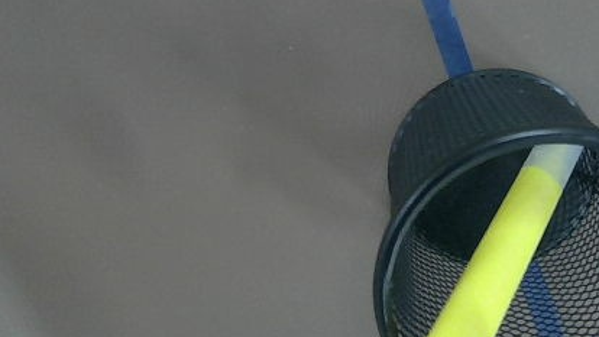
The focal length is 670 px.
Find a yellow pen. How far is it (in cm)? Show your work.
Pixel: (489, 297)
Endpoints: (459, 279), (510, 304)
Apparent size = √((510 - 459)² + (304 - 279)²) = 57 px
Real size ≈ 1.5 cm
Distance from the camera = focal length × real size / apparent size = 670 × 1.5 / 57 = 17.6 cm
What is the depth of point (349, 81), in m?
0.256
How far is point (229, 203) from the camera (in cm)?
26.9
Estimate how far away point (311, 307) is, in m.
0.280
